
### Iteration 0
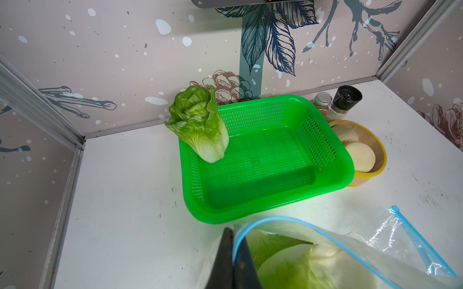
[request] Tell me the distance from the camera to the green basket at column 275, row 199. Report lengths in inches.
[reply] roughly 12.6 inches
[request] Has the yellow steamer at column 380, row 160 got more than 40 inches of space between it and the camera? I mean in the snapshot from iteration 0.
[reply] no

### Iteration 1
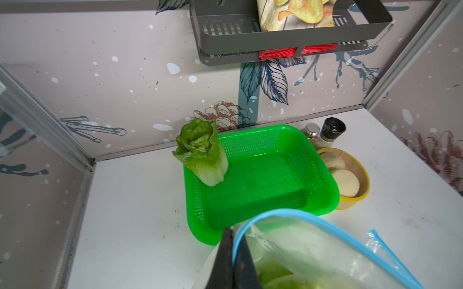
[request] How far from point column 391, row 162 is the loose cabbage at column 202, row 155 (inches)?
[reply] roughly 26.6 inches

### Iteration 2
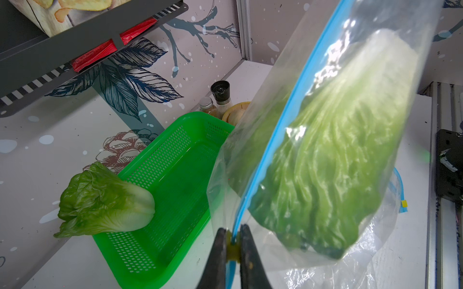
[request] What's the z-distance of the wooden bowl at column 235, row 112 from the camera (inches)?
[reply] roughly 20.6 inches
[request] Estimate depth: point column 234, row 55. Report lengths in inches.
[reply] roughly 33.7 inches

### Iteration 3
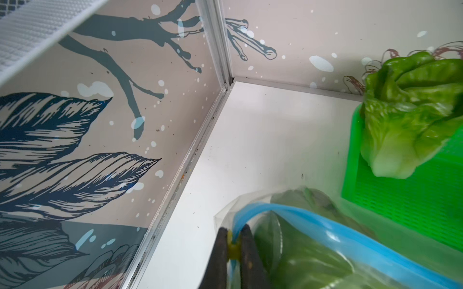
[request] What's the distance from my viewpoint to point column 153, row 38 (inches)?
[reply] roughly 11.4 inches
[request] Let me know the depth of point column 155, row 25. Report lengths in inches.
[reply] roughly 11.3 inches
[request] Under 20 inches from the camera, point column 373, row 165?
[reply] yes
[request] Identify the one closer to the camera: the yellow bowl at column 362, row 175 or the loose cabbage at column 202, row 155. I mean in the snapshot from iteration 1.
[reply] the loose cabbage
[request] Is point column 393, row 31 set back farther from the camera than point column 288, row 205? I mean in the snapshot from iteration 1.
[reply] yes
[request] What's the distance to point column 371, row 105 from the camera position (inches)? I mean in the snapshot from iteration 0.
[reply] roughly 23.8 inches
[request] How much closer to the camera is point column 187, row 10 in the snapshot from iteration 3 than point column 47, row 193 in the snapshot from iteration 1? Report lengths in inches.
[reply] 3.1 inches
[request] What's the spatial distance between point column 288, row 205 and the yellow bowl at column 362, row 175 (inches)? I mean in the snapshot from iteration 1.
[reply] roughly 9.2 inches
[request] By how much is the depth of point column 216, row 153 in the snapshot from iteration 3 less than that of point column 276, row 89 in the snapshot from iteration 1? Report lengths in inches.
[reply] 8.8 inches
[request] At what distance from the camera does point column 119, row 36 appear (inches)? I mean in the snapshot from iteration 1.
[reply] roughly 14.4 inches
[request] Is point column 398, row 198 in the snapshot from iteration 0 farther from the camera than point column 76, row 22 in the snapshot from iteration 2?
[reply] yes
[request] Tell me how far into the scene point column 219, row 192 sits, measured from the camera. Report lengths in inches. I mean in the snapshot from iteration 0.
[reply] roughly 16.3 inches
